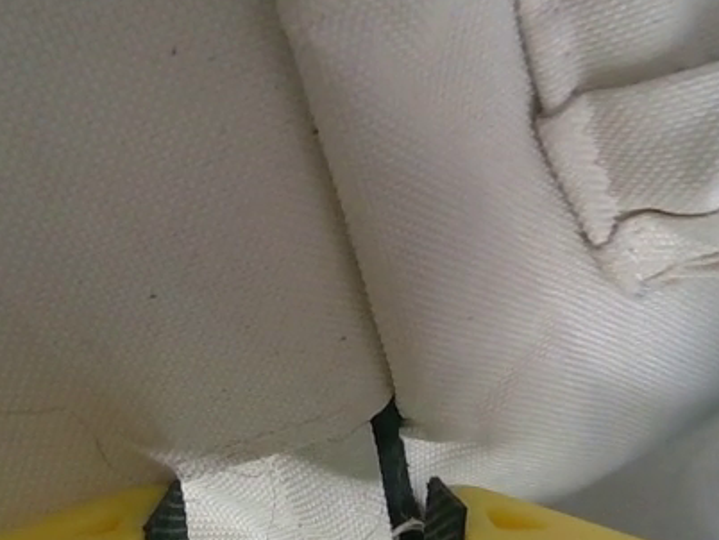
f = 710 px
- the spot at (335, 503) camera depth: 10.1 cm
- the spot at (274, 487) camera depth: 9.7 cm
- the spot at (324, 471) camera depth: 9.9 cm
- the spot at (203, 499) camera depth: 9.3 cm
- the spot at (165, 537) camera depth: 8.2 cm
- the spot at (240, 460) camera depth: 9.3 cm
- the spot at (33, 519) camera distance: 8.4 cm
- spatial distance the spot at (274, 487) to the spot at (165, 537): 1.8 cm
